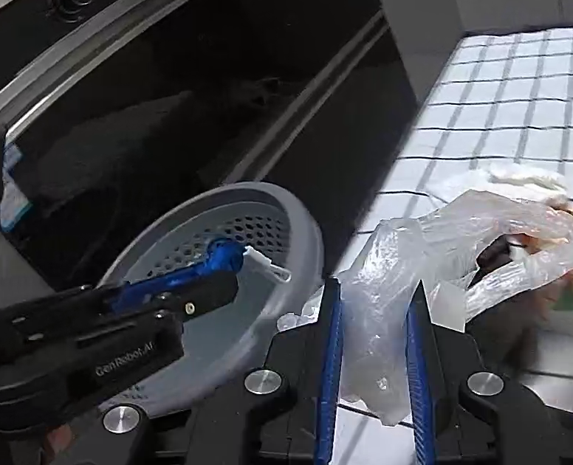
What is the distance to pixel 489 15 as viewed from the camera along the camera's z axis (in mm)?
1266

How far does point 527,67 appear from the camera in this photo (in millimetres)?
426

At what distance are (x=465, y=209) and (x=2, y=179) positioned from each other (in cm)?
15.9

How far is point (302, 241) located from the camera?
358mm

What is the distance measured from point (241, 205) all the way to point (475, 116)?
0.26 meters

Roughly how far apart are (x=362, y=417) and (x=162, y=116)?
1.501 feet

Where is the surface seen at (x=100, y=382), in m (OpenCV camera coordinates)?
(-0.065, 0.051, 0.140)

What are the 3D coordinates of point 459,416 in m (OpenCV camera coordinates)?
(0.030, 0.034, 0.074)

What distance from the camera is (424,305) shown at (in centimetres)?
11.1

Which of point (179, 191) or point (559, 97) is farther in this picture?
point (179, 191)

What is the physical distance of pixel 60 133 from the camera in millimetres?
465

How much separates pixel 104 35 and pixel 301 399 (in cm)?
53.6

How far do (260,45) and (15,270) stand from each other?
49.4cm

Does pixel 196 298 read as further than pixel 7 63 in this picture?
No

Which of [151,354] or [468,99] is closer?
[151,354]

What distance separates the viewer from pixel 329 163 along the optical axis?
85.7cm

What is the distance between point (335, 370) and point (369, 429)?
6.84 inches

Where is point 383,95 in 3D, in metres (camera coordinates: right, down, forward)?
(0.218, -0.314, 0.991)

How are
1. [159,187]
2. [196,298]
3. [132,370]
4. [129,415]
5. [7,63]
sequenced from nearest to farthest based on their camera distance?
[129,415] → [132,370] → [196,298] → [7,63] → [159,187]

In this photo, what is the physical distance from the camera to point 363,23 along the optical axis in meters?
0.90

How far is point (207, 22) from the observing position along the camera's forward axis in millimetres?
600

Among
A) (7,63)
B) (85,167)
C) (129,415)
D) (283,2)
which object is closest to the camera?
(129,415)

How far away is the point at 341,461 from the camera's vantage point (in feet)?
0.78
